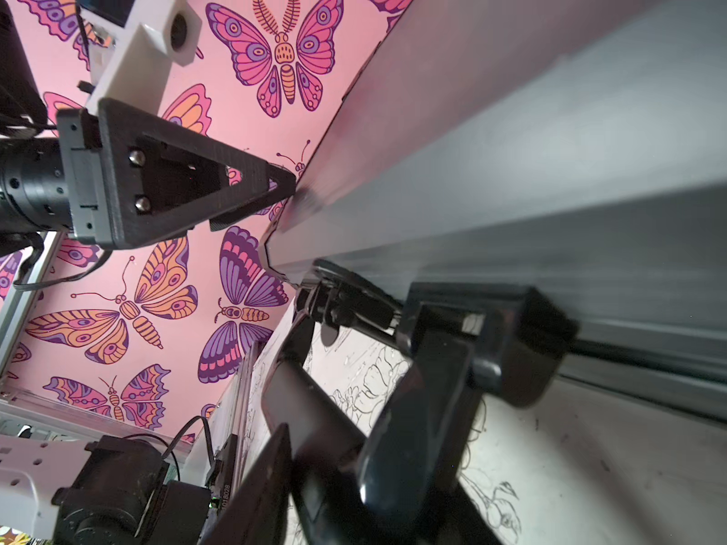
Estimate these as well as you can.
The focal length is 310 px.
[request] Is the spot at pixel column 301, row 119 farther from the camera than the spot at pixel column 171, row 516? Yes or no?
[reply] Yes
[request] Is the spot at pixel column 271, row 55 farther from the camera than the spot at pixel column 262, row 308? Yes or no?
[reply] No
[request] Is the spot at pixel column 133, row 257 farther from the camera than the spot at pixel column 103, row 89? Yes or no?
[reply] Yes
